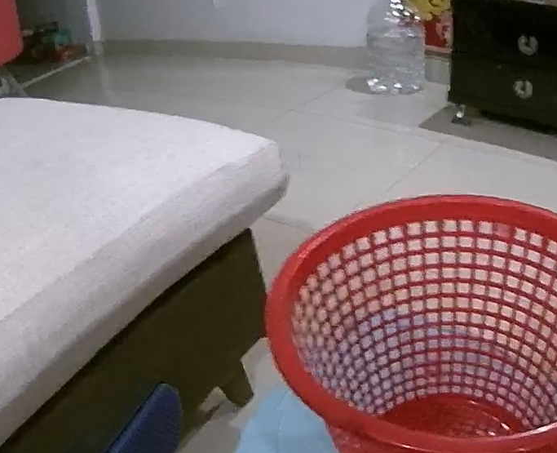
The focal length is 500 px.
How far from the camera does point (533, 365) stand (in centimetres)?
31.9

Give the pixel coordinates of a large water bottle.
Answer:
(396, 38)

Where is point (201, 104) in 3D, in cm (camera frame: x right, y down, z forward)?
(-32.7, -49.8, 203.7)

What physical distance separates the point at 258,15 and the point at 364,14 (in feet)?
2.081

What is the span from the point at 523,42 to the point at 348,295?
1.284 metres

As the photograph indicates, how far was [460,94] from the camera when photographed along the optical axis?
1486mm

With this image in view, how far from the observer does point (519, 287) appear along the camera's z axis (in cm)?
32.6

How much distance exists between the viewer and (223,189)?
50.3 cm

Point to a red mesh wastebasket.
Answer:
(457, 342)

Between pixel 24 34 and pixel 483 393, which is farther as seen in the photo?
pixel 24 34

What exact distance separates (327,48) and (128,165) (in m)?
1.946

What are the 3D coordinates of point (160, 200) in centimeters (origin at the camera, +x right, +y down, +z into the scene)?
(-11.0, -2.4, 46.0)

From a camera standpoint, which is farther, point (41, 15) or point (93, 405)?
point (41, 15)

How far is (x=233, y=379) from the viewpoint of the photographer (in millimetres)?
734

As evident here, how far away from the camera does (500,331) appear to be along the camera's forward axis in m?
0.341

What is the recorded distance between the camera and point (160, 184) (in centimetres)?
48.2

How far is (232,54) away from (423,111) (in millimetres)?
1319

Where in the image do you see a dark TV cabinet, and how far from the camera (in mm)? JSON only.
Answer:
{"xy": [547, 73], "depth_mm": 1272}

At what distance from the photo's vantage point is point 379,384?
362 millimetres

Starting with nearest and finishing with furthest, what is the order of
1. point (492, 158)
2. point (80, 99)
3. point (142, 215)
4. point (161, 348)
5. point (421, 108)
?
point (142, 215), point (161, 348), point (492, 158), point (421, 108), point (80, 99)
